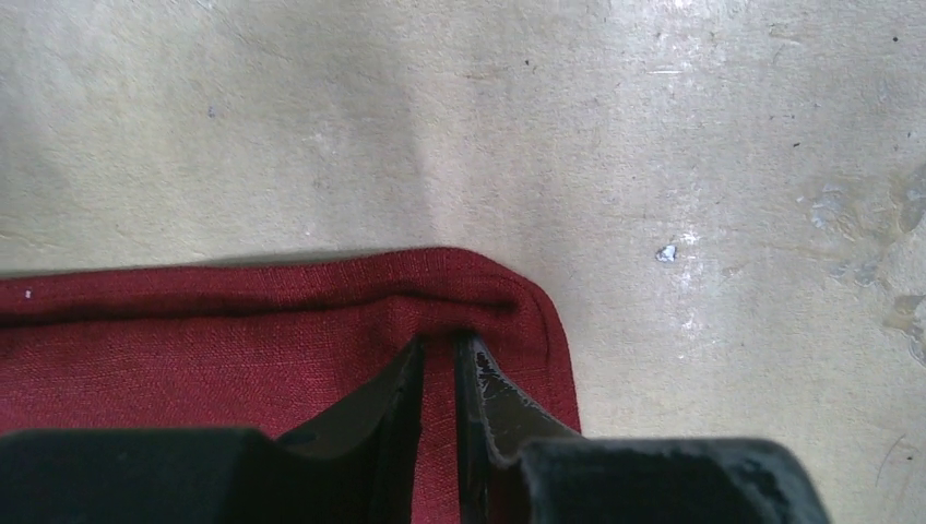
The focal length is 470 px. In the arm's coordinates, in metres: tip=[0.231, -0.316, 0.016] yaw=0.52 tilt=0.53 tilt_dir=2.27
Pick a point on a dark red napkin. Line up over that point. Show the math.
Dark red napkin: pixel (171, 346)
Going straight down, the gripper lands at: (445, 345)
Error right in the image: about -0.086 m
Error up in the image: about -0.001 m
Image right, in the arm's axes = (cos(yaw), sin(yaw)) = (cos(0.52), sin(0.52)) = (0.868, 0.497)
Image up, in the arm's axes = (-sin(yaw), cos(yaw)) = (-0.497, 0.868)
Move = error right * image right + error up * image up = -0.086 * (0.868, 0.497) + (-0.001) * (-0.497, 0.868) = (-0.074, -0.044) m
Goal = tip + move = (0.231, -0.316) + (-0.074, -0.044) = (0.157, -0.360) m
Distance to move = sqrt((-0.074)^2 + (-0.044)^2) = 0.086 m
Lined up before moving (within 0.02 m)? 0.086 >= 0.02, so no
